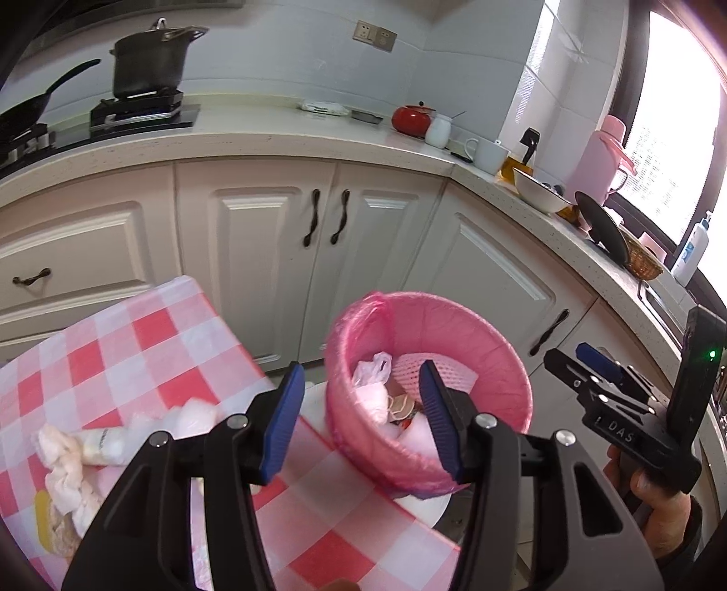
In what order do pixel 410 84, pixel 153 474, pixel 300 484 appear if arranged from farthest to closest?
pixel 410 84 > pixel 300 484 > pixel 153 474

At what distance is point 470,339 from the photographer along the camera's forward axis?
376mm

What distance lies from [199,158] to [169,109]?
23.8 centimetres

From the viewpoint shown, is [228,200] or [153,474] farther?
[228,200]

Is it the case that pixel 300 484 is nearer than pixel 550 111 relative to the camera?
Yes

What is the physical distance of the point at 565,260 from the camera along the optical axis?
0.40 m

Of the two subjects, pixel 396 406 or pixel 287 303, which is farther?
pixel 287 303

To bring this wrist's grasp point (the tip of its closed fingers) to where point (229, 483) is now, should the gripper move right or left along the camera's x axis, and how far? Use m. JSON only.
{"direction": "left", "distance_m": 0.031}

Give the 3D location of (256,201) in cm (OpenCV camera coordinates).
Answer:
(-19.2, -17.7, 46.0)

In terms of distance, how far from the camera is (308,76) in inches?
29.42

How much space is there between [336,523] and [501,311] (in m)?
0.53

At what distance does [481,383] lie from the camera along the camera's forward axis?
366 mm

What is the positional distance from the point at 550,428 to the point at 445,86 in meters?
1.13

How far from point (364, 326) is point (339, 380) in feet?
0.38

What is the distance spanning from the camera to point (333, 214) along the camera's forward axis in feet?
1.85

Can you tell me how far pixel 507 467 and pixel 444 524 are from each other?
67.6cm

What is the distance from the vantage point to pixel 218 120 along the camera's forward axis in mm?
400

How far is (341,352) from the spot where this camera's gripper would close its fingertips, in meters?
0.13

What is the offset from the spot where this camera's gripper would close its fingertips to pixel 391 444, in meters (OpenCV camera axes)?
(0.024, 0.080, 0.069)

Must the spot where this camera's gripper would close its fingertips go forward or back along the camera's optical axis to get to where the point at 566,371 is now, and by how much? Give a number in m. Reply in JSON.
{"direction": "forward", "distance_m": 0.033}

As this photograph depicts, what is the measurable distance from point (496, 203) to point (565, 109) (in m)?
0.75

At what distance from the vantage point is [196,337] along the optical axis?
0.30m

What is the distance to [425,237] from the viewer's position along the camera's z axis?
73.4 centimetres

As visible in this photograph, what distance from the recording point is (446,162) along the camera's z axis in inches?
22.19

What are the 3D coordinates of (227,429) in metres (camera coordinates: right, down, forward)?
(-0.040, 0.039, 0.070)

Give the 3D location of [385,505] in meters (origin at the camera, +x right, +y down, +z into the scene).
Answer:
(0.022, 0.199, 0.216)

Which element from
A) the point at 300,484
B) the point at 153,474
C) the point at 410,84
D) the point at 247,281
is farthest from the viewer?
the point at 410,84
